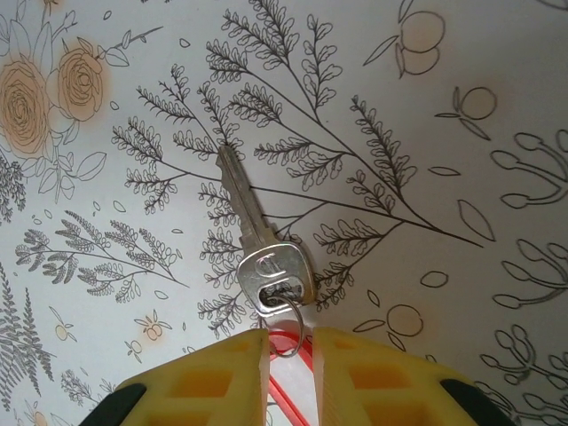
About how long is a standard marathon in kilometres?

A standard marathon is about 42.2 kilometres long.

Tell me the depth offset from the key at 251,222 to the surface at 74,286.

~1.9 inches

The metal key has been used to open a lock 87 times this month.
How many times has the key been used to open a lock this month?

The key has been used to open a lock 87 times this month.

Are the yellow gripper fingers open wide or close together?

close together

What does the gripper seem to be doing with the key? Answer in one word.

grasping

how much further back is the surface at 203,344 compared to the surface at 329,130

~1.3 inches

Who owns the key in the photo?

I can't tell from the photo who owns the key.

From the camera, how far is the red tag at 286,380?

~4.2 inches

